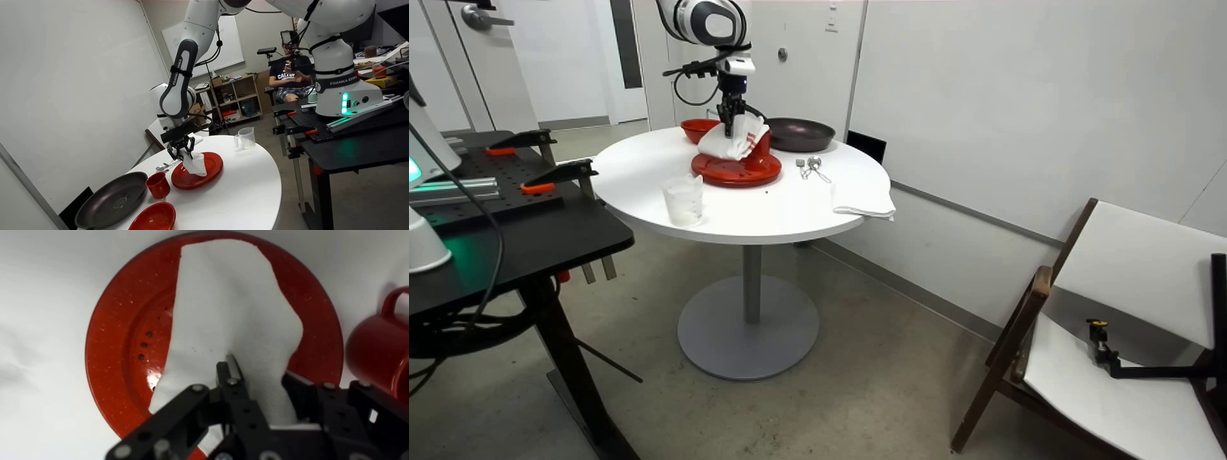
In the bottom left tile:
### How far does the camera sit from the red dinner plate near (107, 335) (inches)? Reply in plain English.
The red dinner plate near (107, 335) is at a depth of 9 in.

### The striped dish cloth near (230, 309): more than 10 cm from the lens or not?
Yes

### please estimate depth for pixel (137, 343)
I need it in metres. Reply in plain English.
In this image, the depth of pixel (137, 343) is roughly 0.26 m.

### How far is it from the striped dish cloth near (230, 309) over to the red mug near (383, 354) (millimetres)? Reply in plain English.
The striped dish cloth near (230, 309) and the red mug near (383, 354) sit about 146 mm from each other.

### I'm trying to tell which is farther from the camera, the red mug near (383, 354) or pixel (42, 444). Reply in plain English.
Between the red mug near (383, 354) and pixel (42, 444), the more distant from the lens is pixel (42, 444).

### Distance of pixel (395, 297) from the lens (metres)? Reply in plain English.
Measured from the camera, pixel (395, 297) is 0.23 m away.

